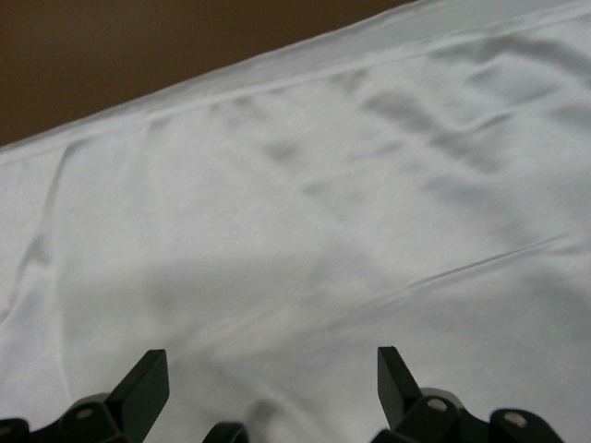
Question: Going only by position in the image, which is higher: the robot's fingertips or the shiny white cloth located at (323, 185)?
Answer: the shiny white cloth located at (323, 185)

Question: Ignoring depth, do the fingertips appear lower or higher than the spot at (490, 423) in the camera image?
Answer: higher

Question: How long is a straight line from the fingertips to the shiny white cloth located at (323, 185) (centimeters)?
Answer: 11.4

